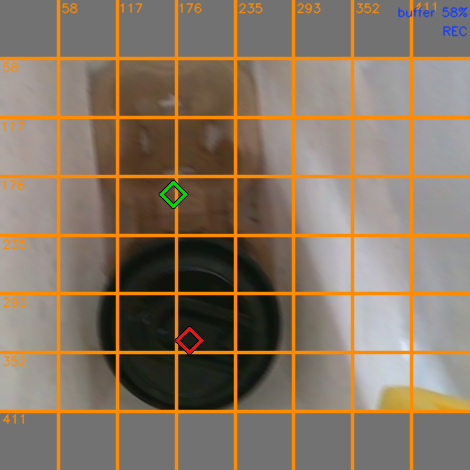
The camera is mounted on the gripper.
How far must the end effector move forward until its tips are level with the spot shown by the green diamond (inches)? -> About 8.9 inches.
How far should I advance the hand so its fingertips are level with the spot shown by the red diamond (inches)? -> 4.1 inches.
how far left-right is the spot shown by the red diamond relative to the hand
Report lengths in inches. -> 0.3 inches to the right, approximately.
